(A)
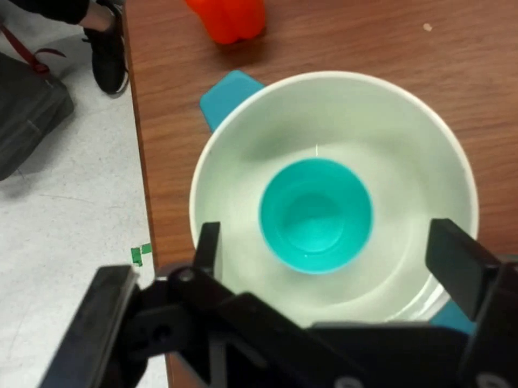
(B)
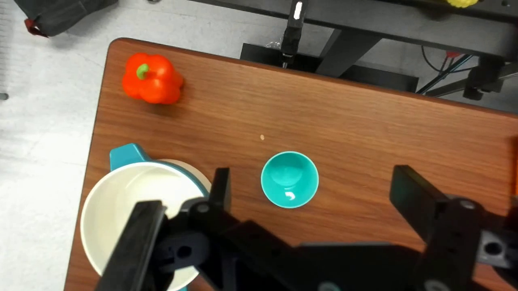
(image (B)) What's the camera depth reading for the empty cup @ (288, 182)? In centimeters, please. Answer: Close to 32.0 cm.
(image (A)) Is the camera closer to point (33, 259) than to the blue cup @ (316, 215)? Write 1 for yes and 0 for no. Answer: 0
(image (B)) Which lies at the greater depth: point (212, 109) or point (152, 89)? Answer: That would be point (212, 109).
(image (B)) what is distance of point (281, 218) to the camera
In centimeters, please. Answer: I'd say 32.2 cm.
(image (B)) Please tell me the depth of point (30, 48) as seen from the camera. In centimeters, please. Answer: Depth: 111.5 cm.
